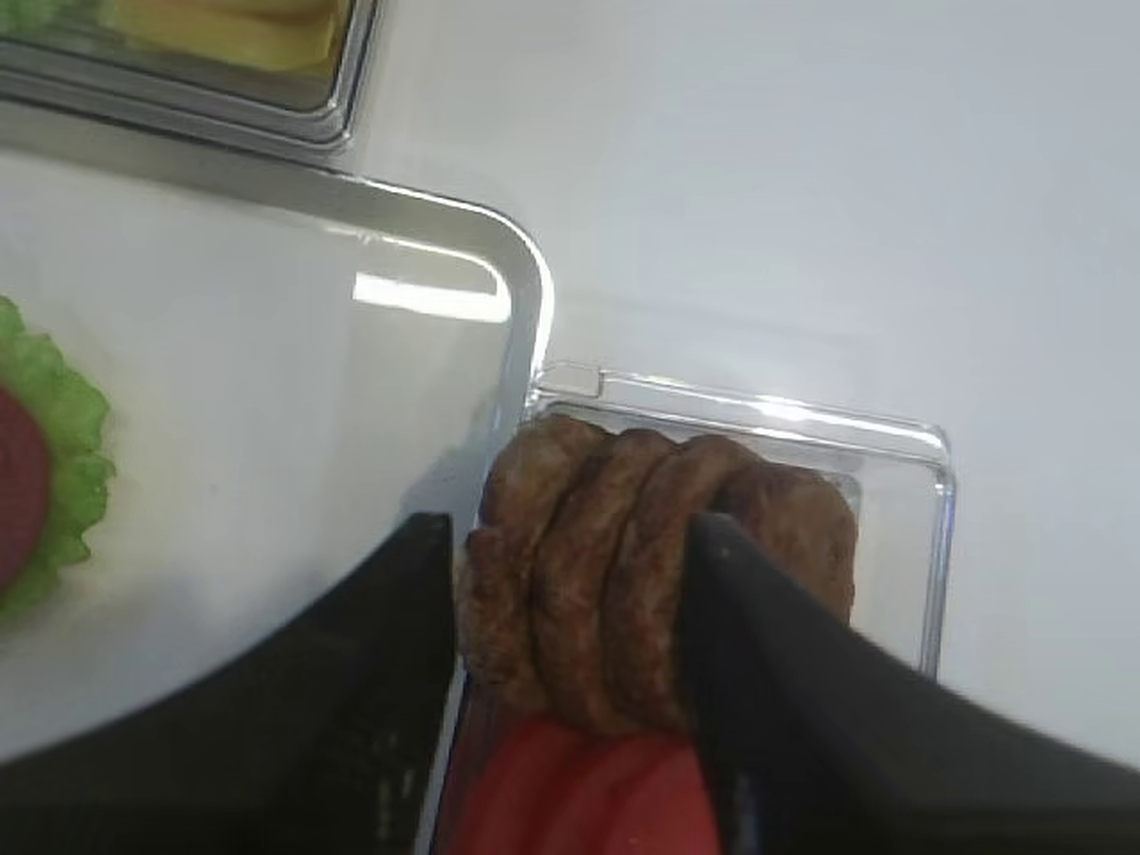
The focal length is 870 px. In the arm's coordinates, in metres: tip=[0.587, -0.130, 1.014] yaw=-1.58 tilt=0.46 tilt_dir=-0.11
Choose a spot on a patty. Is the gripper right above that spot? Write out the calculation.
Patty: at (579, 544)
Spot straight below the gripper: (547, 528)
Gap right in the picture ≈ 0.009 m
Gap up in the picture ≈ -0.004 m
Picture right, in the arm's axes = (cos(yaw), sin(yaw)) = (cos(-1.58), sin(-1.58)) = (-0.009, -1.000)
Picture up, in the arm's axes = (-sin(yaw), cos(yaw)) = (1.000, -0.009)
Move = gap right × picture right + gap up × picture up = 0.009 × (-0.009, -1.000) + (-0.004) × (1.000, -0.009) = (-0.004, -0.009) m
New position = tip + move = (0.587, -0.130) + (-0.004, -0.009) = (0.583, -0.139) m
Length of the move = √((-0.004)² + (-0.009)²) = 0.010 m
Lined up (within 0.02 m)? 0.010 < 0.02, so yes
